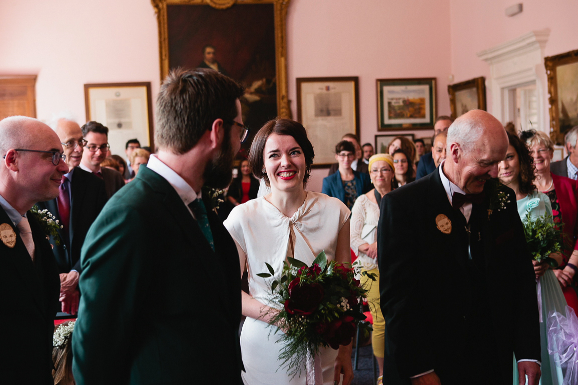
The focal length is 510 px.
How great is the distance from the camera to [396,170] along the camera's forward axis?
588 centimetres

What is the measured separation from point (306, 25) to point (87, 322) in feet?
33.3

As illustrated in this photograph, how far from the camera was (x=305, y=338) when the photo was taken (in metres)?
2.08

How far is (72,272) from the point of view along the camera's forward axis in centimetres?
330

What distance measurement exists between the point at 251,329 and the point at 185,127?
4.13ft

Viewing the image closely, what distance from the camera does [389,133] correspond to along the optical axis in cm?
1090

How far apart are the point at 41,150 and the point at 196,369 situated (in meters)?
1.32

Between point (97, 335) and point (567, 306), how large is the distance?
301 cm

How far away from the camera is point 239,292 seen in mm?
1574

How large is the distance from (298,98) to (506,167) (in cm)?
759

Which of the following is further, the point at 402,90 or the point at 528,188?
the point at 402,90

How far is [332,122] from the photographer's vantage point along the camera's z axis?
10.8m

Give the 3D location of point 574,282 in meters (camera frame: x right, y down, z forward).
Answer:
(2.25, 0.71, 4.01)

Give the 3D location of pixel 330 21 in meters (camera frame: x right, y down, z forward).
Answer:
(0.87, -3.60, 10.70)

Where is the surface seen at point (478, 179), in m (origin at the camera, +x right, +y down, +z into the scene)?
(0.81, -0.05, 2.18)

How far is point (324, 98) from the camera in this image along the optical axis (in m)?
10.7

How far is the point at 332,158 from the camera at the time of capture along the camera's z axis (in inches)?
424

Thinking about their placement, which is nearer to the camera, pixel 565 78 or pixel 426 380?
pixel 426 380

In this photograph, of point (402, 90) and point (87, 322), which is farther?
point (402, 90)

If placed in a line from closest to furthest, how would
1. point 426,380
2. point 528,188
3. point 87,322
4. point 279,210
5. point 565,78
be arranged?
point 87,322 < point 426,380 < point 279,210 < point 528,188 < point 565,78

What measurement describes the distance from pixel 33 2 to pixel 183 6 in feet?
9.37

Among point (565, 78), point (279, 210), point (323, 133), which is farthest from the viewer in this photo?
point (323, 133)

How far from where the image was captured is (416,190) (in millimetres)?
2199
